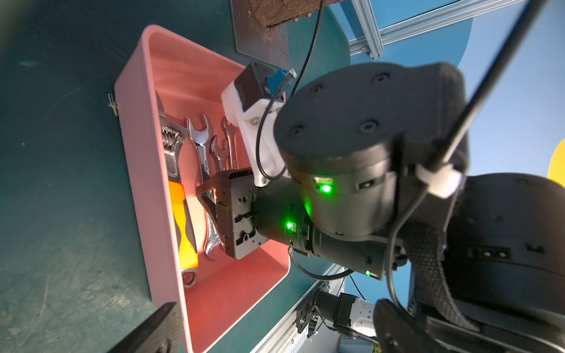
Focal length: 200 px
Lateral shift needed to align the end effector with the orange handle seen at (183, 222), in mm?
104 to the left
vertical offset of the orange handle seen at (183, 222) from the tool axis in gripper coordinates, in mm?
44 down
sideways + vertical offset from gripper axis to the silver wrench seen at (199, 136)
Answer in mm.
95 to the left / 28 up
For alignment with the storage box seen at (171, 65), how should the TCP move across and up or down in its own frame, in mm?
89 to the left / 95 up
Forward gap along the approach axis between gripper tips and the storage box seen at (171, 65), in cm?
12.3
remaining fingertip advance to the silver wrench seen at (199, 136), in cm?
16.8
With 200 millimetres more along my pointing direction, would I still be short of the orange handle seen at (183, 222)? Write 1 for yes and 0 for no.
0
